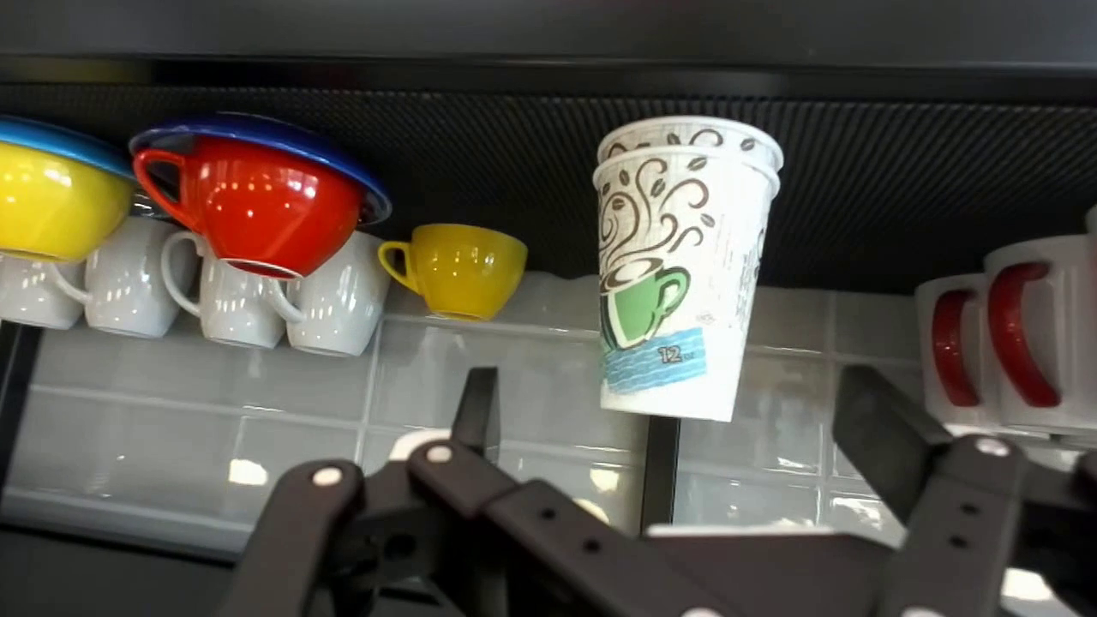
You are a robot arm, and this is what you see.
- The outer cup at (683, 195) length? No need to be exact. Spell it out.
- eleven centimetres
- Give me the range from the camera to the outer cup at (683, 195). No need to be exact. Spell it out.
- twenty-seven centimetres
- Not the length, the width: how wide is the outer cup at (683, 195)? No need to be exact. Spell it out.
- seven centimetres
